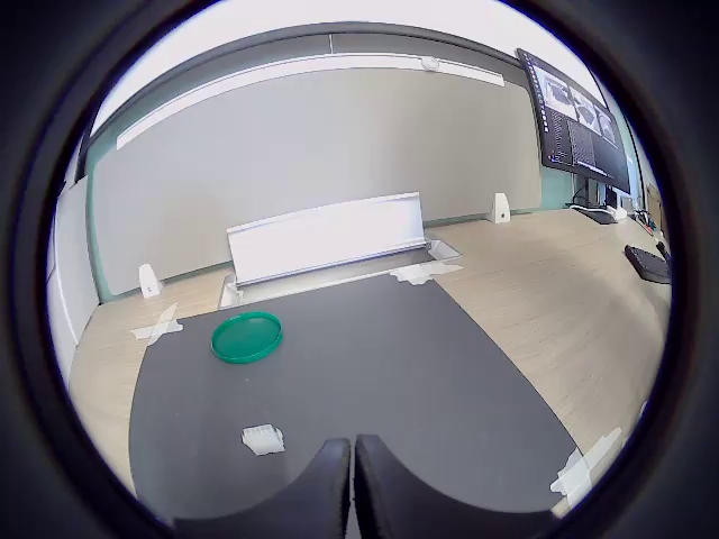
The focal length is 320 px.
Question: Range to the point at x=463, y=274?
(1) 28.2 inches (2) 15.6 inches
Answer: (2) 15.6 inches

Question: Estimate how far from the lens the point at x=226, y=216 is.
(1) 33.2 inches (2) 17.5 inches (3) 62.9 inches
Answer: (2) 17.5 inches

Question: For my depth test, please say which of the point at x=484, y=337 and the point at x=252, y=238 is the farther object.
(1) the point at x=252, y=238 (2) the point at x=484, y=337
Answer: (1) the point at x=252, y=238

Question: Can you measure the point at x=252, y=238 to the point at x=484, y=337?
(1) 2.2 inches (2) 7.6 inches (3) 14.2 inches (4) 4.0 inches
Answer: (3) 14.2 inches

